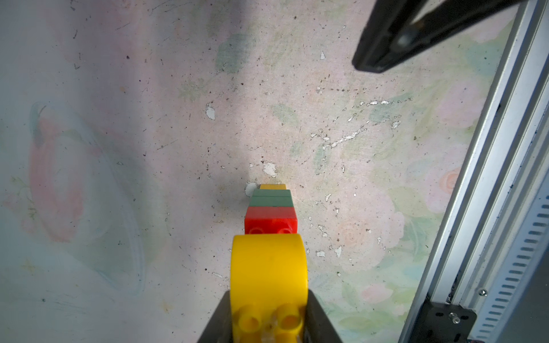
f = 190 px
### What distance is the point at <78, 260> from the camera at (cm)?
Around 29.4 cm.

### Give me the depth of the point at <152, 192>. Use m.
Around 0.257 m.

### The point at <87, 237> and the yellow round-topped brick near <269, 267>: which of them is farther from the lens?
The point at <87, 237>.

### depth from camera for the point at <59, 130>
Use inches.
Around 9.5 in.

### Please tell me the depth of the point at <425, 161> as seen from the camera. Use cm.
Around 23.0 cm.

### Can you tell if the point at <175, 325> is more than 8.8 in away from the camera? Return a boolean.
True

